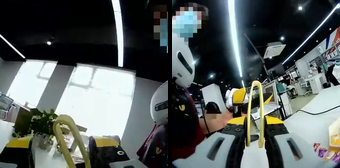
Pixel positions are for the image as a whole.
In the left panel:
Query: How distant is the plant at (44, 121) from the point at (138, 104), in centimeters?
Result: 215.1 cm
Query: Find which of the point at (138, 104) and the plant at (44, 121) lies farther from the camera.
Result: the point at (138, 104)
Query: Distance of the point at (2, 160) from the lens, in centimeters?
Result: 5.0 cm
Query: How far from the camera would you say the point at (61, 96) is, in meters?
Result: 2.818 m
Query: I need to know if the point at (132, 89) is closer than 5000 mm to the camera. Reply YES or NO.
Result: YES
